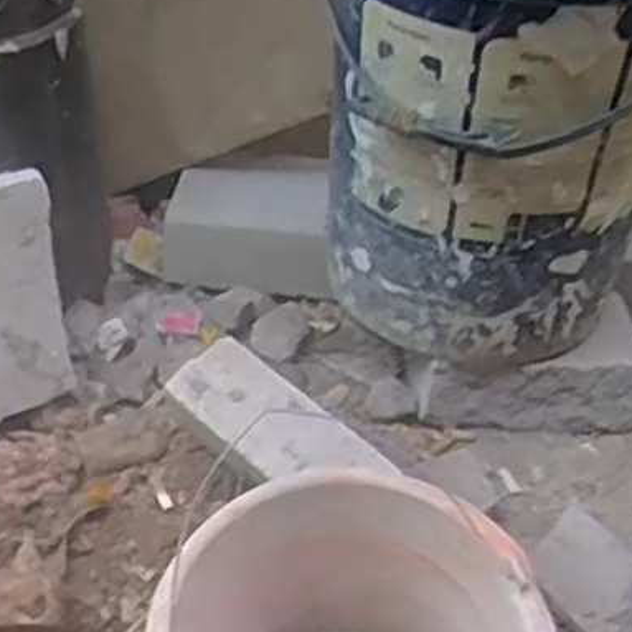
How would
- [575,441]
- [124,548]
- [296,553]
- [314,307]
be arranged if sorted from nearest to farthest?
1. [296,553]
2. [124,548]
3. [575,441]
4. [314,307]

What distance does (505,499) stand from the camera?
94.2cm

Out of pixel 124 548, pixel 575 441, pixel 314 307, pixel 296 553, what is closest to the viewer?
pixel 296 553

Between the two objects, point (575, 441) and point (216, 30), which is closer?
point (575, 441)

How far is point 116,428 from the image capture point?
0.923 metres

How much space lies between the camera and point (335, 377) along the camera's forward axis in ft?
3.338

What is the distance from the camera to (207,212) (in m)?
1.104

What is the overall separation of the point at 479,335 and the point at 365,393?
12.4 centimetres

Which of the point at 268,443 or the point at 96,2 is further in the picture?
the point at 96,2

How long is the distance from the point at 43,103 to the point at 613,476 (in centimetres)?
58.9

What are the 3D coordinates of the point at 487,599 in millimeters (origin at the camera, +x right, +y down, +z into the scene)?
(107, 179, 706)

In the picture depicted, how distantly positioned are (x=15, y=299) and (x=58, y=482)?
161 mm

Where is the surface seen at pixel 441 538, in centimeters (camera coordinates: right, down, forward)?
(8.1, 14.4, 72.5)

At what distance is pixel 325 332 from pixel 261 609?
327 mm

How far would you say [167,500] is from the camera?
890mm

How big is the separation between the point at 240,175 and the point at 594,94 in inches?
18.03

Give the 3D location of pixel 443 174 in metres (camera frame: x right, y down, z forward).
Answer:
(0.093, -0.104, 0.823)

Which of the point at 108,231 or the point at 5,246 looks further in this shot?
the point at 108,231

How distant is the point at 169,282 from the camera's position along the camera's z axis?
1.116m

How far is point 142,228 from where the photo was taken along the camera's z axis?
114.8cm

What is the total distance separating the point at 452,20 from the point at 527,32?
0.163 feet

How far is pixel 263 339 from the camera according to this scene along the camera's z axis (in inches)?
40.88

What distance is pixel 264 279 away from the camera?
3.649 feet
